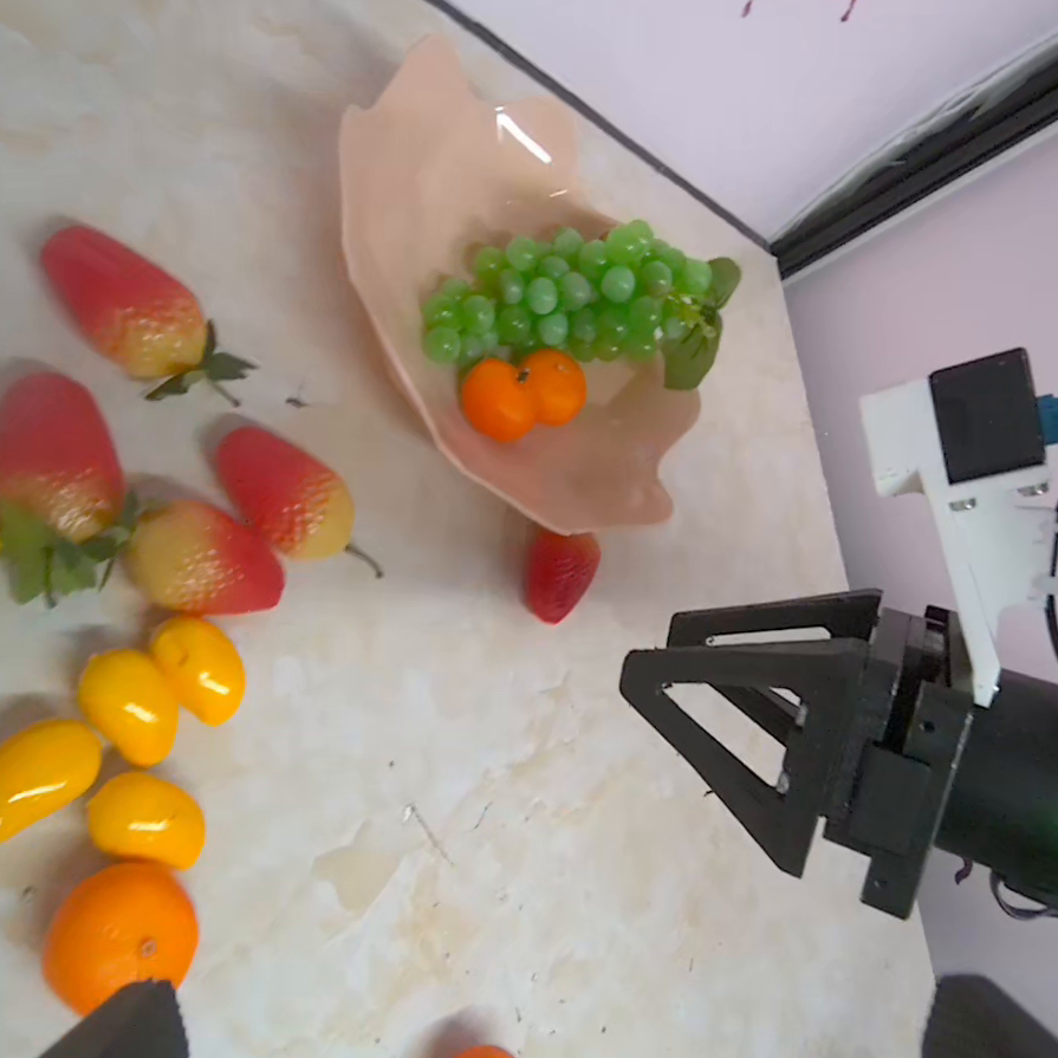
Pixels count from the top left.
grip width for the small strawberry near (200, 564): 5.1 cm
